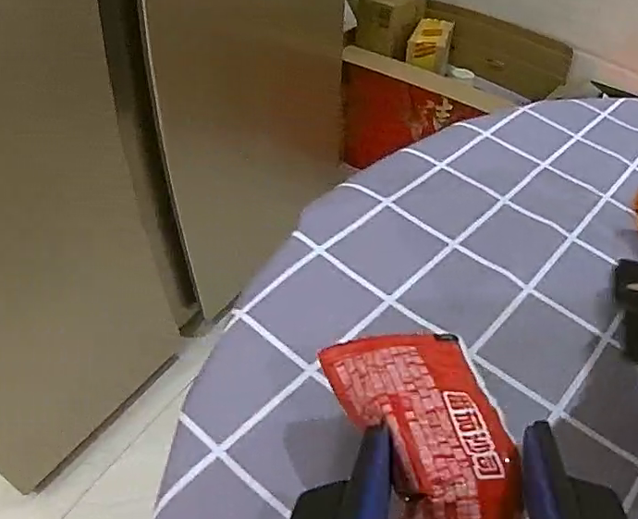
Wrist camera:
Q1. The spot at pixel (x=408, y=283) and the spot at pixel (x=176, y=370): which is further from the camera?
A: the spot at pixel (x=176, y=370) B: the spot at pixel (x=408, y=283)
A1. A

Q2. The spot at pixel (x=134, y=86) and the spot at pixel (x=198, y=277): which is further from the camera?
A: the spot at pixel (x=134, y=86) B: the spot at pixel (x=198, y=277)
A2. B

Q3. The spot at pixel (x=184, y=216) and the spot at pixel (x=610, y=239): which is further from the camera?
A: the spot at pixel (x=610, y=239) B: the spot at pixel (x=184, y=216)
A3. B

Q4. I'd like to know the distance between the spot at pixel (x=184, y=216) and the spot at pixel (x=198, y=277).
A: 138 mm B: 69 mm
A4. A

